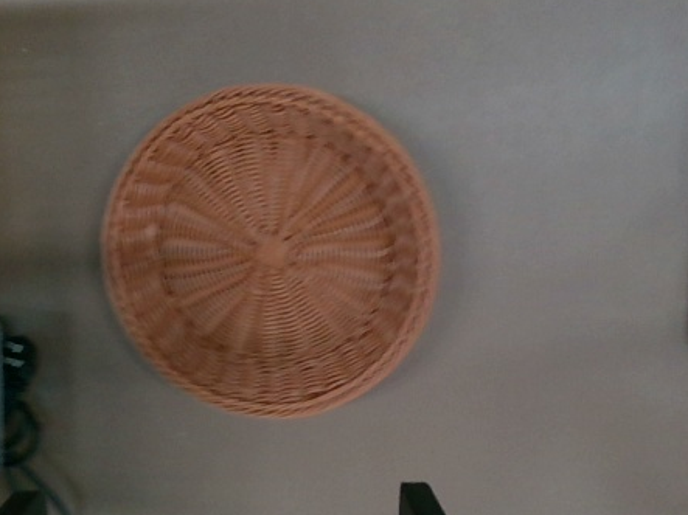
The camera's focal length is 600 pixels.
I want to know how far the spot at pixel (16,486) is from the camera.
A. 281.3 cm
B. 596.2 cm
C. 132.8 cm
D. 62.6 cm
D
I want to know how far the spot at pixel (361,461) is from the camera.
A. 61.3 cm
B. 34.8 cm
A
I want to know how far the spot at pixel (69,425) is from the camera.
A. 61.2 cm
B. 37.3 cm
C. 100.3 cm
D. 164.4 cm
A
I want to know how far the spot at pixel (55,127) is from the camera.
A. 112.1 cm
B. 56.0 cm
B
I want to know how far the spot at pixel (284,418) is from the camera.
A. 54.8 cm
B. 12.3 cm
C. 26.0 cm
A
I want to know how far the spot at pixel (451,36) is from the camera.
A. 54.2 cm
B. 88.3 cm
A
